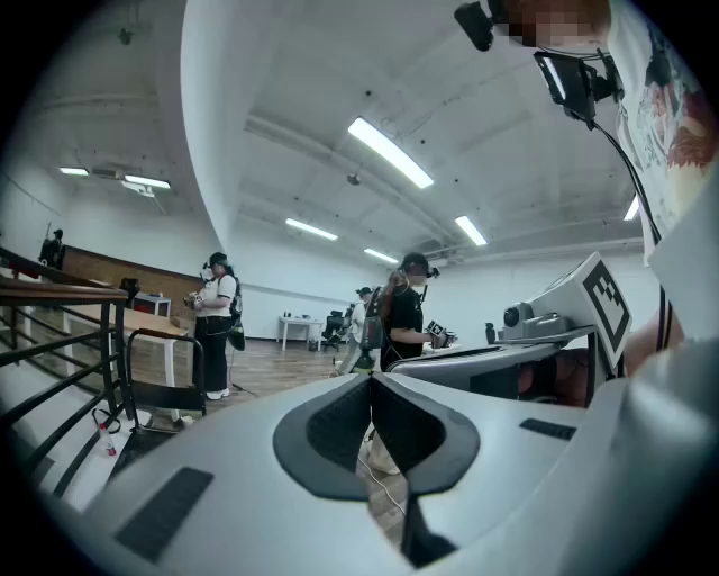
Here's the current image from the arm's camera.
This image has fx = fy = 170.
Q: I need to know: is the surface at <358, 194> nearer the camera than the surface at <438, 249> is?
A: yep
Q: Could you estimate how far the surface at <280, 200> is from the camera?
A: 10.6 feet
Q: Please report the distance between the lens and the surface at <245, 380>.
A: 6.0 feet
